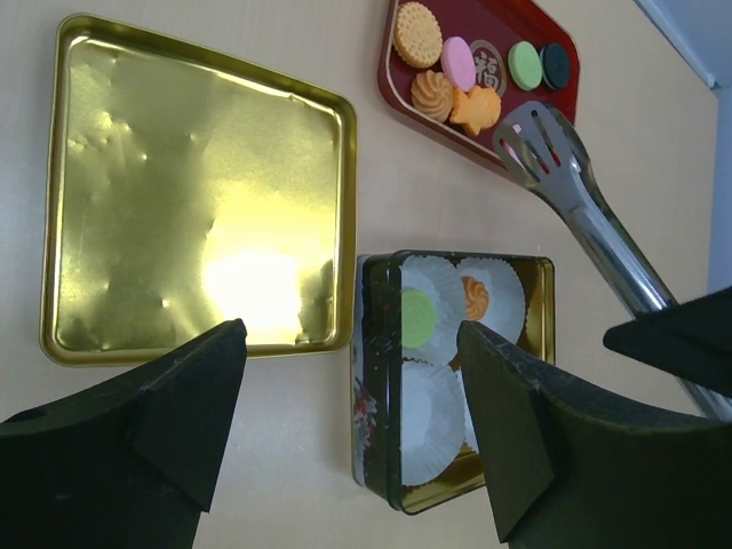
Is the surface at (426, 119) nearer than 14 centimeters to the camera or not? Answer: no
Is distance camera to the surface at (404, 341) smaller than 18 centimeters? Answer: no
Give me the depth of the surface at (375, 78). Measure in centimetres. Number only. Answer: 33.5
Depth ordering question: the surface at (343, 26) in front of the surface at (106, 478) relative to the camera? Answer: no
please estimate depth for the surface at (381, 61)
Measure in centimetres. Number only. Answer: 32.7
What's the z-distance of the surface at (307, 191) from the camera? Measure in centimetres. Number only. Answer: 30.0
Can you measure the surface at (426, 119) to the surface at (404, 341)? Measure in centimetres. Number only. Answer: 17.0
